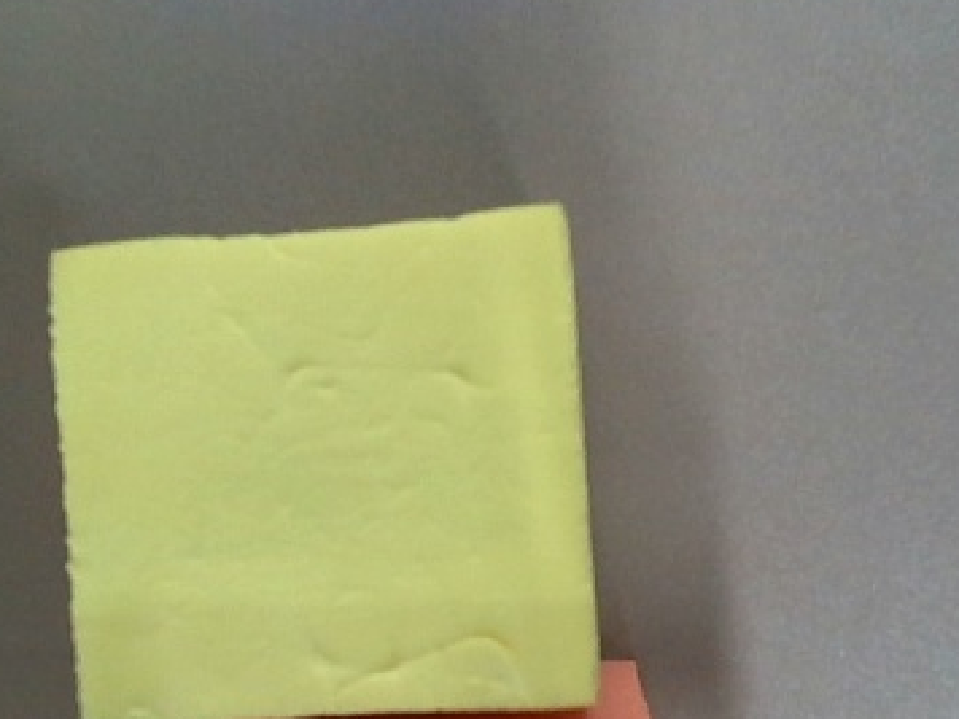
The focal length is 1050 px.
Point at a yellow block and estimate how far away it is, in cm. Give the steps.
Pixel: (321, 429)
Edge pixels: (65, 489), (584, 454)
Apparent size = √((584 − 65)² + (489 − 454)²) = 520 px
Physical size ≈ 6.3 cm
Depth = focal length × physical size / apparent size = 1050 × 6.3 / 520 = 12.7 cm
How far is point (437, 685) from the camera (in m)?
0.123
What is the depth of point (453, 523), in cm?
12.3
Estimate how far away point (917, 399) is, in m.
0.173
